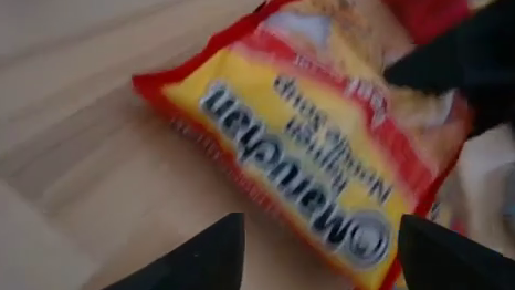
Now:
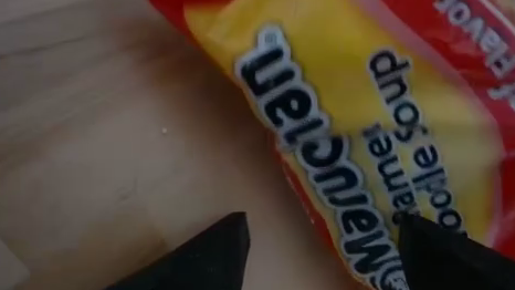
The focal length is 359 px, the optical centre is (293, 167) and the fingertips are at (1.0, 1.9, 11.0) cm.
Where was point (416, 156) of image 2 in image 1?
[326, 138]
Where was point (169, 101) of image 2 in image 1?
[158, 150]
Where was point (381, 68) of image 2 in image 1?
[280, 87]
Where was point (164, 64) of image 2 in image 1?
[149, 129]
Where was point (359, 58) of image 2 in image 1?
[266, 84]
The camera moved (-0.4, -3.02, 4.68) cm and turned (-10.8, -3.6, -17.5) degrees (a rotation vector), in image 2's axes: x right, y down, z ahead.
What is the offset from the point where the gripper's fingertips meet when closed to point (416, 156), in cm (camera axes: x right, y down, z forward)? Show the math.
Same point in image 1: (326, 138)
Lens distortion: small
Without the rotation = (326, 138) rotated by (10.8, 3.6, 17.5) degrees = (368, 84)
Disparity in y = 84 − 156 = -72 px
Pixels from centre = 84 − 167 = -83 px
Depth = (focal length × move down − pixels from centre × move ahead) ÷ disparity = (359 × (-3.02) − (-83) × 4.68) ÷ (-72) = (-1084.18 − (-388.44)) ÷ (-72) = -695.74 ÷ (-72) = 9.7 cm
Right of the camera = (x − centre x) × depth ÷ focal length = (416 − 293) × 9.7 ÷ 359 = 3.3 cm
Down from the camera = (y − centre y) × depth ÷ focal length = (156 − 167) × 9.7 ÷ 359 = -0.3 cm
Offset = (right, down, depth) − fingertips = (3.3, -0.3, 9.7) − (1.0, 1.9, 11.0) = (2.3, -2.2, -1.3) cm
Between the fingers? no
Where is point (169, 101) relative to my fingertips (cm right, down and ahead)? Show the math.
Same point in image 1: (158, 150)
Lens distortion: small
Without the rotation = (158, 150) rotated by (10.8, 3.6, 17.5) degrees = (200, 45)
Disparity in y = 45 − 101 = -56 px
Pixels from centre = 45 − 167 = -122 px
Depth = (focal length × move down − pixels from centre × move ahead) ÷ disparity = (359 × (-3.02) − (-122) × 4.68) ÷ (-56) = (-1084.18 − (-570.96)) ÷ (-56) = -513.22 ÷ (-56) = 9.2 cm
Right of the camera = (x − centre x) × depth ÷ focal length = (169 − 293) × 9.2 ÷ 359 = -3.2 cm
Down from the camera = (y − centre y) × depth ÷ focal length = (101 − 167) × 9.2 ÷ 359 = -1.7 cm
Offset = (right, down, depth) − fingertips = (-3.2, -1.7, 9.2) − (1.0, 1.9, 11.0) = (-4.2, -3.6, -1.8) cm
Between the fingers? no
